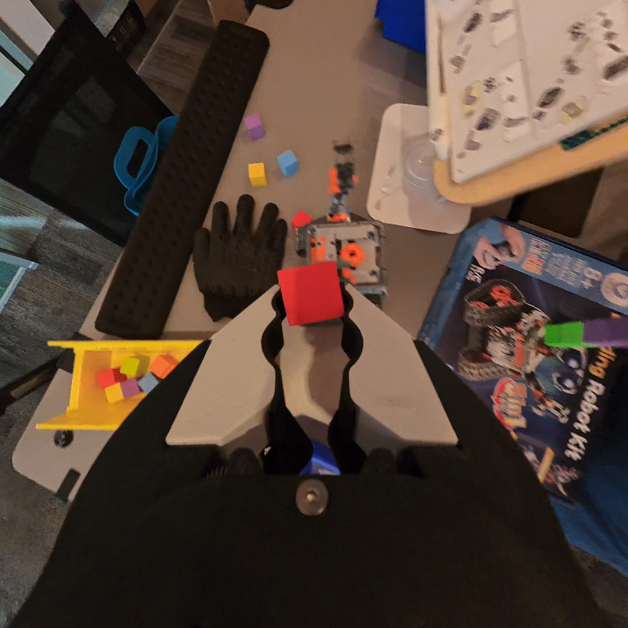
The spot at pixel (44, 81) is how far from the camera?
0.618 m.
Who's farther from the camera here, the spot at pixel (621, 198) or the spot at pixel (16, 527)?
The spot at pixel (16, 527).
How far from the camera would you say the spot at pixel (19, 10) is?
1.173 m.
